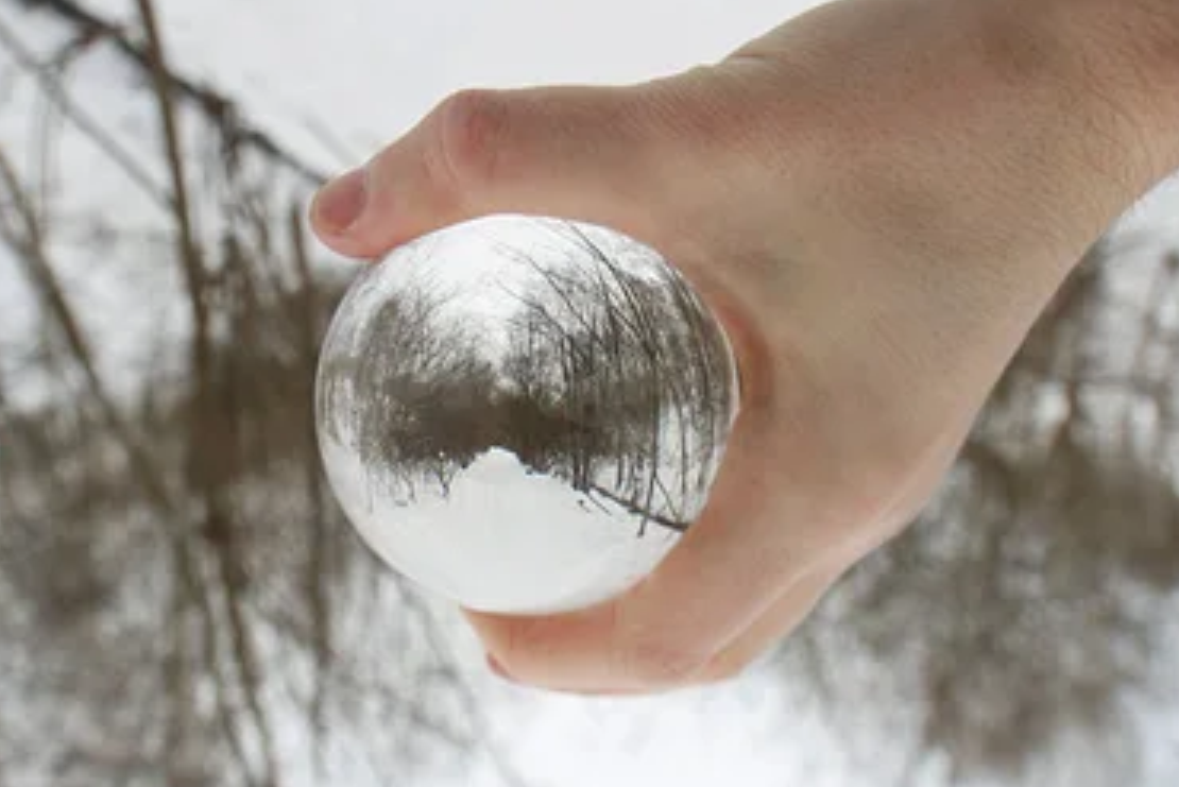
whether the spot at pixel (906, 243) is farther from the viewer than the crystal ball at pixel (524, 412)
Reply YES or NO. YES.
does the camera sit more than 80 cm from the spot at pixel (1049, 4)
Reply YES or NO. NO.
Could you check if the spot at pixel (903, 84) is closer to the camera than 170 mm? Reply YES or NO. NO.
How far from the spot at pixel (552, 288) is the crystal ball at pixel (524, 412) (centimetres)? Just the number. 2.5
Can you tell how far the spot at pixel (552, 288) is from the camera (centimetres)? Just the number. 34.1
